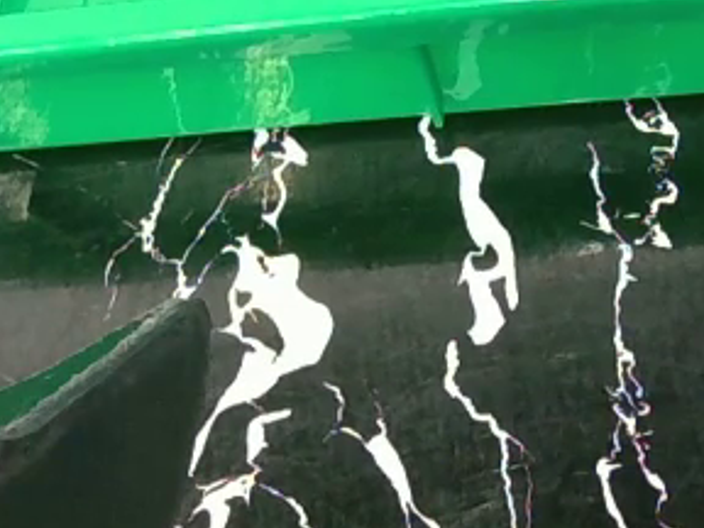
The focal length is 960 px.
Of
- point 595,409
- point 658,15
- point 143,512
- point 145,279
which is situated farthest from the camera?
point 145,279

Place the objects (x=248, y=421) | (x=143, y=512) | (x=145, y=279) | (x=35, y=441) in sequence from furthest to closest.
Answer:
(x=145, y=279)
(x=248, y=421)
(x=143, y=512)
(x=35, y=441)

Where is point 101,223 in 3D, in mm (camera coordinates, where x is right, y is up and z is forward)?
(-65, 11, 263)

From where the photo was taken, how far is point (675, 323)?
0.697 feet

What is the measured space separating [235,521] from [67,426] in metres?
0.12

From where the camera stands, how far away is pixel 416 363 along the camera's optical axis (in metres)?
0.23

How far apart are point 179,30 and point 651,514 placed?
141mm

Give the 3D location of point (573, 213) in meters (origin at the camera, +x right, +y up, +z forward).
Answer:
(0.054, 0.012, 0.229)

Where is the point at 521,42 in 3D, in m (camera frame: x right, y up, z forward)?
(0.038, 0.049, 0.209)

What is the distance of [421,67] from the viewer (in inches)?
8.61

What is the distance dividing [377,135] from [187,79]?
52 millimetres

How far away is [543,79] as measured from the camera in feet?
0.74

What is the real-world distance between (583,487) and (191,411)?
9.6cm

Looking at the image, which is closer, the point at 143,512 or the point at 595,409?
the point at 143,512

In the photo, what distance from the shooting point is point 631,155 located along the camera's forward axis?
0.759 feet

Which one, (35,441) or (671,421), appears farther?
(671,421)

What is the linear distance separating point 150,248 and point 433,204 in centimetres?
7.4

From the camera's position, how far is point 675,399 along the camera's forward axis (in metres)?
0.21

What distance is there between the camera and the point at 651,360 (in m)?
0.21

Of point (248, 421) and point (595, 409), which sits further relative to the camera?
point (248, 421)

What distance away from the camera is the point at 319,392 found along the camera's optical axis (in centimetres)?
22.9

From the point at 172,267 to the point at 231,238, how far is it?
16 millimetres

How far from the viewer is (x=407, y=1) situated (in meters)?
0.19
